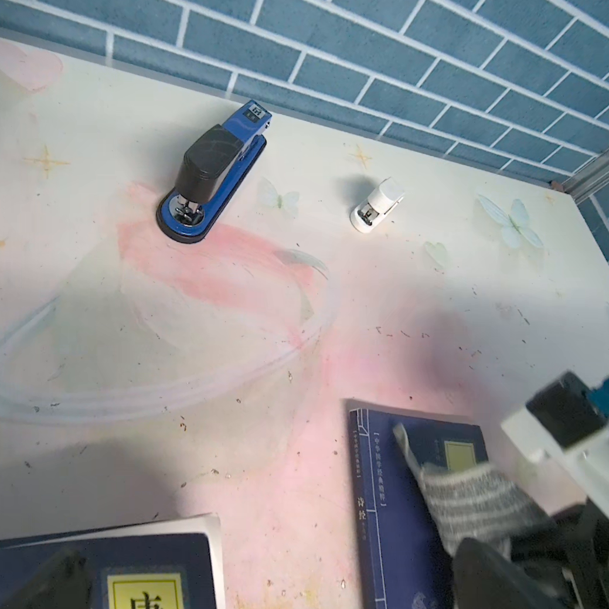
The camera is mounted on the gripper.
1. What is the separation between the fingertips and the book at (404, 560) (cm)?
About 21.2cm.
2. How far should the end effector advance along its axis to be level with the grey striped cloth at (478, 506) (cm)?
About 11.7cm.
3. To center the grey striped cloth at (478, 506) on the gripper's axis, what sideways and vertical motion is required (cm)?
13.5cm right, then 12.6cm down.
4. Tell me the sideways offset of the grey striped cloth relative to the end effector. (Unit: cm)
13.5cm right.
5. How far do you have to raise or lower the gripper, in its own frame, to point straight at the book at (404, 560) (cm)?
16.1cm down.
